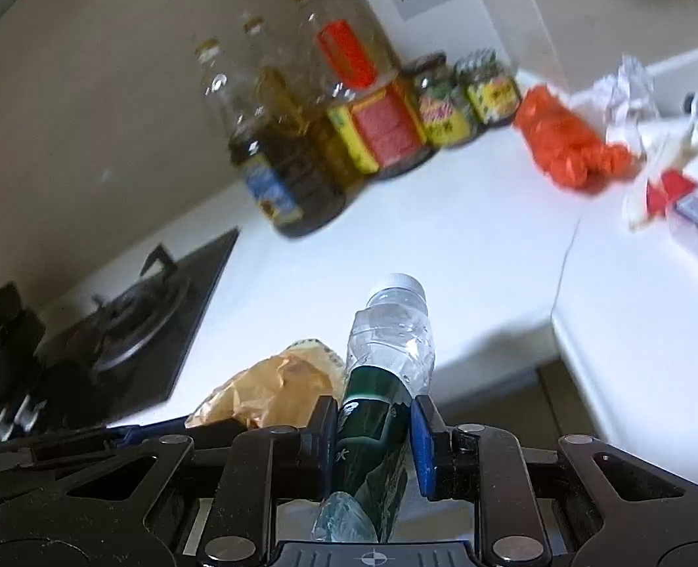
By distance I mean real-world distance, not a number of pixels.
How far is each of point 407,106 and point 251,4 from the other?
1.137 feet

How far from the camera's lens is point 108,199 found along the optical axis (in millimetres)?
902

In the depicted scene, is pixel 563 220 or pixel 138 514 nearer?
pixel 138 514

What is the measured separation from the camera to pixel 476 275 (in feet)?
1.286

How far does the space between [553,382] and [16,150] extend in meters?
1.051

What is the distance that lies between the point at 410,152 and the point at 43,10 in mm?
747

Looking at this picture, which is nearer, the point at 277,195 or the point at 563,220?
the point at 563,220

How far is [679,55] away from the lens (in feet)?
1.304

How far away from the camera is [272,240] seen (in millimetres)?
705

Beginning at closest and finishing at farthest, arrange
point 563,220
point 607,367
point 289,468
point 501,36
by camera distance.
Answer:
point 289,468
point 607,367
point 563,220
point 501,36

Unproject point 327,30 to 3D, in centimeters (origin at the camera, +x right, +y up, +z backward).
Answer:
(-2.9, 31.3, -55.3)

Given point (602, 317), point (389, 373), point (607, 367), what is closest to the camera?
point (389, 373)

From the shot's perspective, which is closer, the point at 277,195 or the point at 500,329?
the point at 500,329

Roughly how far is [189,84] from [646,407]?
0.827m

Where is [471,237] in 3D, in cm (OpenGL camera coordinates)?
(11.3, 4.3, -44.4)

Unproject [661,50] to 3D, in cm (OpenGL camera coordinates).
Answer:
(32.6, 24.7, -39.9)

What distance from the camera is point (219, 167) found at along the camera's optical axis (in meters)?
0.867

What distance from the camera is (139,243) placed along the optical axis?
0.956 meters

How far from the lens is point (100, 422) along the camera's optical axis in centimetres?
52.9

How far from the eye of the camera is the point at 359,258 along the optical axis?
52.2 cm

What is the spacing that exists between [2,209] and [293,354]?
40.13 inches

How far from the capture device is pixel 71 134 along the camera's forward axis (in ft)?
2.712

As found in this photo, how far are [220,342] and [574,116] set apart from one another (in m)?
0.434
